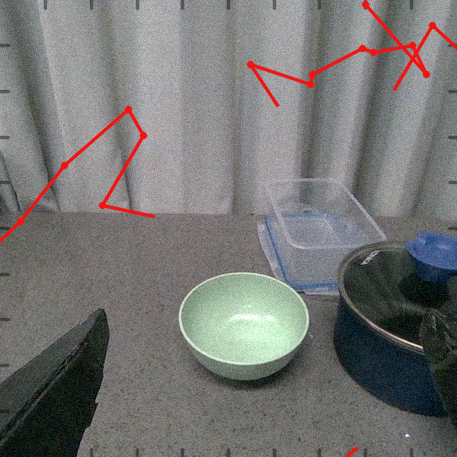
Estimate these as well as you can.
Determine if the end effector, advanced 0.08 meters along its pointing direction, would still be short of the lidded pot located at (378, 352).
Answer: Yes.
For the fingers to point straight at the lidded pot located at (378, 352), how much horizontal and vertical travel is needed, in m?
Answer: Right 0.131 meters, down 0.198 meters.
